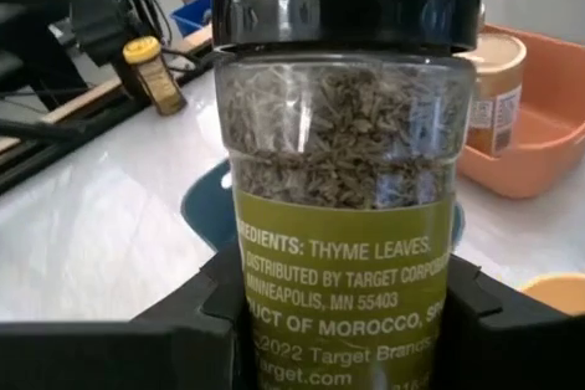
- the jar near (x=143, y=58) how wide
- The jar near (x=143, y=58) has a width of 0.043 meters.
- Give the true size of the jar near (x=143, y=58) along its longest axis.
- The longest measurement of the jar near (x=143, y=58) is around 0.117 meters.
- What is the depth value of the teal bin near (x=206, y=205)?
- Measured from the camera, the teal bin near (x=206, y=205) is 0.369 meters away.
